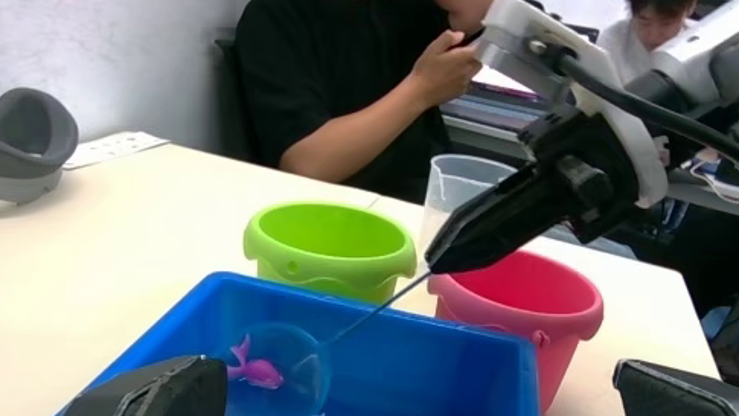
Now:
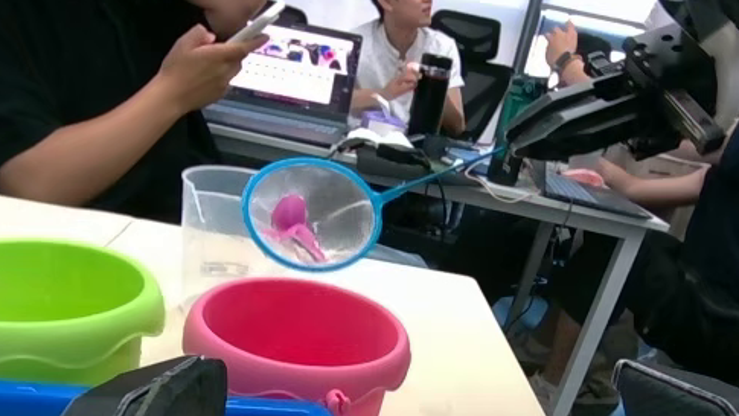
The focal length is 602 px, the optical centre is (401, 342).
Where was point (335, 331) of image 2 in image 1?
[544, 293]
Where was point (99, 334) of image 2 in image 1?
[375, 270]
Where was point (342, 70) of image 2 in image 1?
hidden
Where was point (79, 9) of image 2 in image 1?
[357, 21]
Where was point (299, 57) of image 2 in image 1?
hidden
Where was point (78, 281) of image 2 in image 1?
[355, 235]
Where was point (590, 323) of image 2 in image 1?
out of view
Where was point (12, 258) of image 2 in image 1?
[315, 215]
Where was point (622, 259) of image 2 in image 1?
out of view
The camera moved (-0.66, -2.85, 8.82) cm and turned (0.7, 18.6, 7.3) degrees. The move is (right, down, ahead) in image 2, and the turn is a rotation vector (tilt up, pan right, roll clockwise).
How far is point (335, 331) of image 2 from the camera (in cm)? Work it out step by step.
In image 1: (544, 293)
Lens distortion: small
Corrected for the turn = (544, 293) rotated by (-0.7, -18.6, -7.3) degrees = (340, 296)
Parallax in y = 296 − 331 = -35 px
Pixels from centre = 296 − 342 = -46 px
Depth = (focal length × move down − pixels from centre × move ahead) / parallax = (602 × (-2.85) − (-46) × 8.82) / (-35) = (-1715.7 − (-405.72)) / (-35) = -1309.98 / (-35) = 37.4 cm
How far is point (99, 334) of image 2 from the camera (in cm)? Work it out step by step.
In image 1: (375, 270)
Lens distortion: small
Corrected for the turn = (375, 270) rotated by (-0.7, -18.6, -7.3) degrees = (160, 290)
Parallax in x = 160 − 99 = 61 px
Pixels from centre = 160 − 401 = -241 px
Depth = (focal length × move right − pixels from centre × move ahead) / parallax = (602 × (-0.66) − (-241) × 8.82) / 61 = (-397.32 − (-2125.62)) / 61 = 1728.3 / 61 = 28.3 cm
